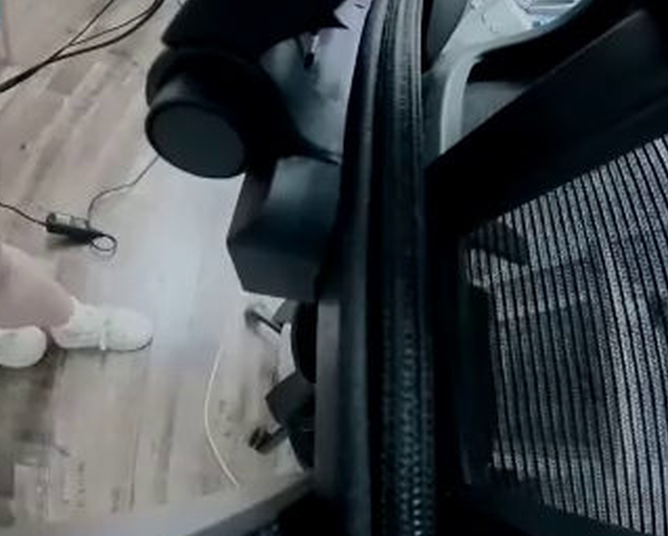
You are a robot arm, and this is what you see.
> How far into the scene is point (218, 430), counting from the camera?
(A) 47.2 centimetres
(B) 83.5 centimetres
B
> What's the distance to point (120, 250) from the camera position?
(A) 52.3 centimetres
(B) 32.2 centimetres
(C) 85.2 centimetres
C
> what is distance of point (250, 428) to the camera
(A) 88.5 centimetres
(B) 473.8 centimetres
(C) 154.8 centimetres
(D) 270.8 centimetres
A
> Distance of point (128, 137) from the lens?
(A) 96.1 centimetres
(B) 145.2 centimetres
A
